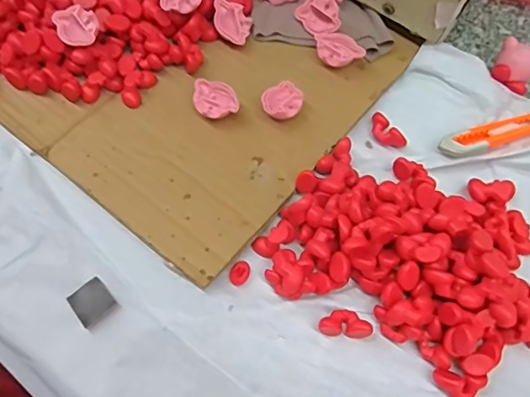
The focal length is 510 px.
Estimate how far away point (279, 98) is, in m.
0.359
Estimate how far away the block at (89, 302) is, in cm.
31.4
